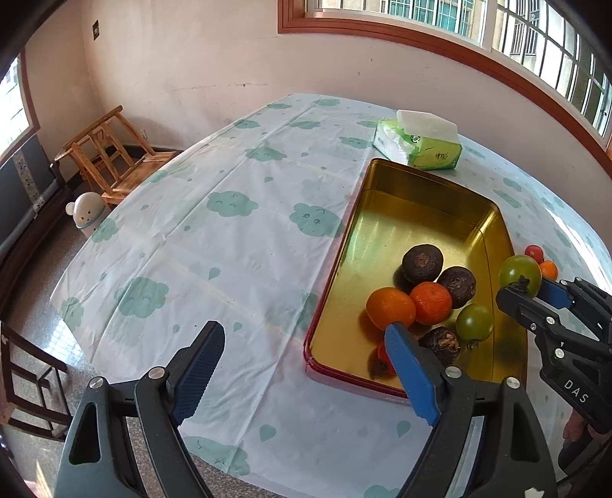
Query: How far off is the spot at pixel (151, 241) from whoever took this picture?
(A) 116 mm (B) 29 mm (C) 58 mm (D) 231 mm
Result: (D)
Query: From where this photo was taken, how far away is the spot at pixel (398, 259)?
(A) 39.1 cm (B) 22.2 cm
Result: (B)
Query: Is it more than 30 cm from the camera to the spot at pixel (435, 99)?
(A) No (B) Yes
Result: (B)
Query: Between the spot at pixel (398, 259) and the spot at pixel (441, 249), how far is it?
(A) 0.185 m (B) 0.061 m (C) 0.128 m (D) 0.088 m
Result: (B)
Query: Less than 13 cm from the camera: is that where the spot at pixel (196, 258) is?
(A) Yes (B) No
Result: (B)
